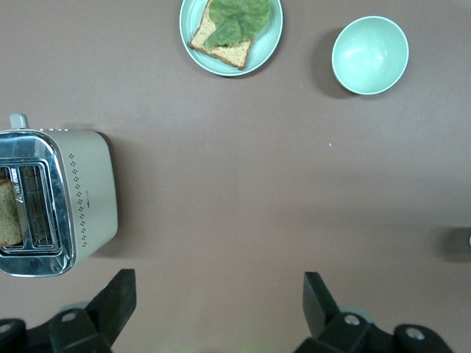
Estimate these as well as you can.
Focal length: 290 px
Query: Check whether the toaster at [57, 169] sits less than 60 cm away from the jaw tips. Write 1 for yes and 0 for no.
Result: 1
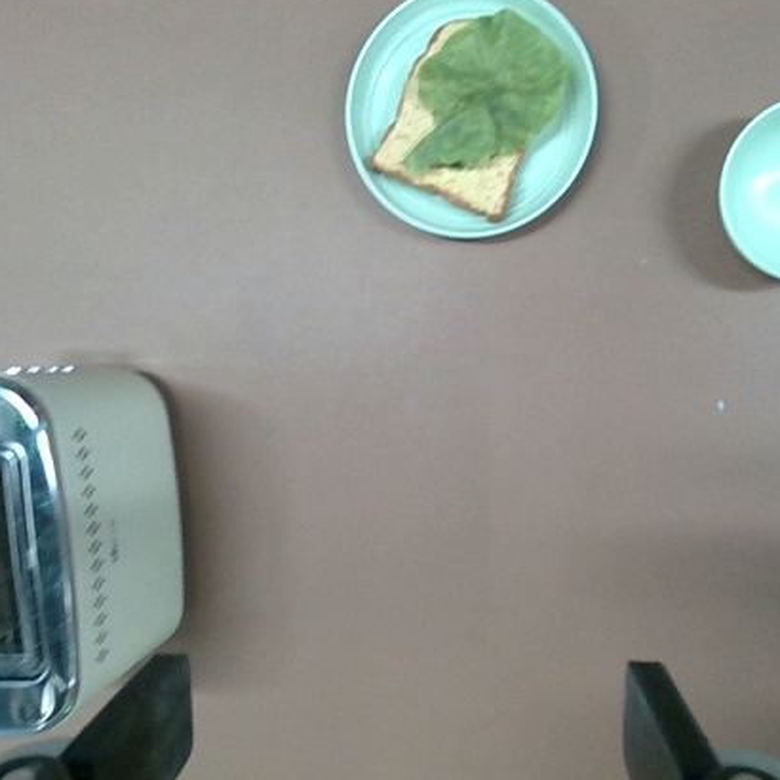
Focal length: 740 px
Query: Check whether the toaster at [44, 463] sits less than 90 cm away from the jaw tips. Write 1 for yes and 0 for no.
Result: 1
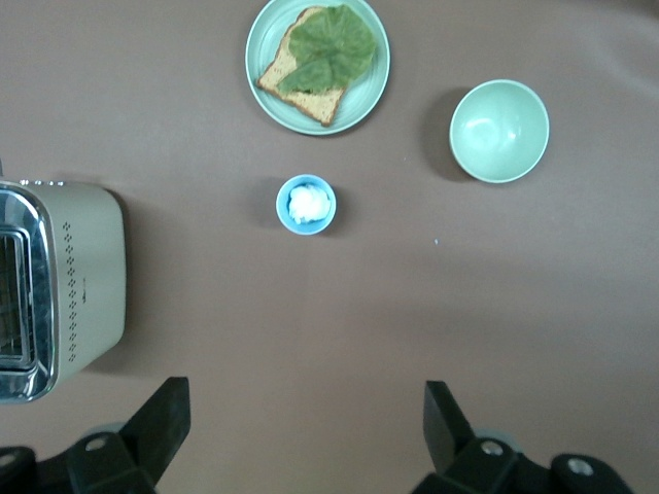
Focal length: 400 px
Query: Check whether the toaster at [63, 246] sits less than 21 cm away from the jaw tips. Write 1 for yes and 0 for no.
Result: 0
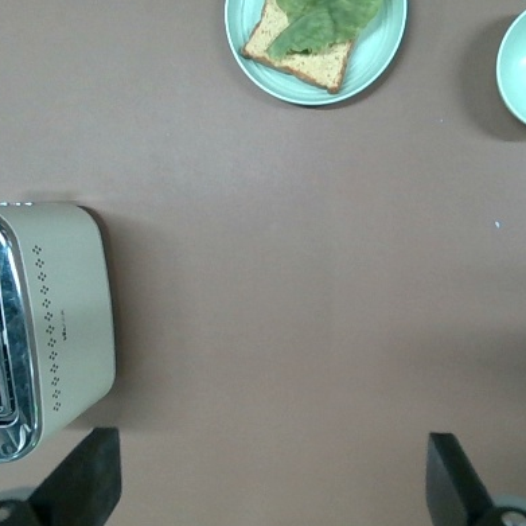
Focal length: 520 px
Query: Check whether the toaster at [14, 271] sits less than 90 cm away from the jaw tips. Write 1 for yes and 0 for no.
Result: 1
